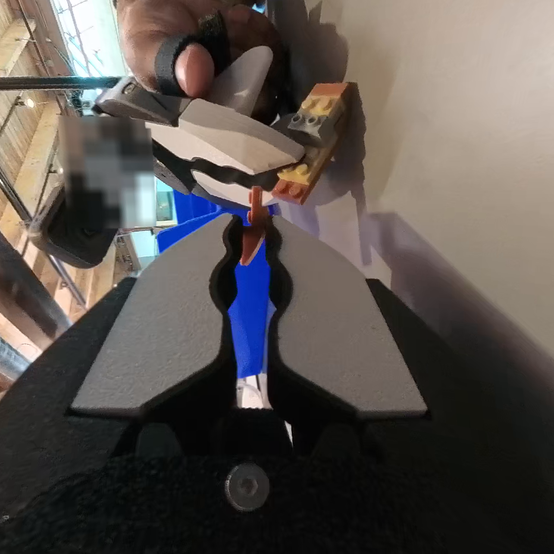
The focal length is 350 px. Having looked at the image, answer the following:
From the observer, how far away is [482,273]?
84mm

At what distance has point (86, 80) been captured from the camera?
1.286m

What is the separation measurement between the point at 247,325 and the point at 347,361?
13.19 inches

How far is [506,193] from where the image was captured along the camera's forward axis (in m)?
0.075

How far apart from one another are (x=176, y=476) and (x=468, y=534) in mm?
39

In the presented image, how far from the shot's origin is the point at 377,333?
81 millimetres

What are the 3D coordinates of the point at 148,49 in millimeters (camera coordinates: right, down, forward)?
(-70, -124, 174)

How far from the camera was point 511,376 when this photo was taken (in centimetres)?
8.1

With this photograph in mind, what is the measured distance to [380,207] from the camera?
124 mm

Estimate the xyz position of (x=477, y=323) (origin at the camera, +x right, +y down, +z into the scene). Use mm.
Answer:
(47, 10, 87)

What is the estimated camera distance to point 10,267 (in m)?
2.848

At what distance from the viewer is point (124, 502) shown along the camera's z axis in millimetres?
48

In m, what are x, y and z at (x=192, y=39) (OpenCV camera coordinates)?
(-0.040, -0.111, 0.150)

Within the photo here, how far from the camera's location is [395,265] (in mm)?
120

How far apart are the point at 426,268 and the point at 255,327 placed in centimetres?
32.2
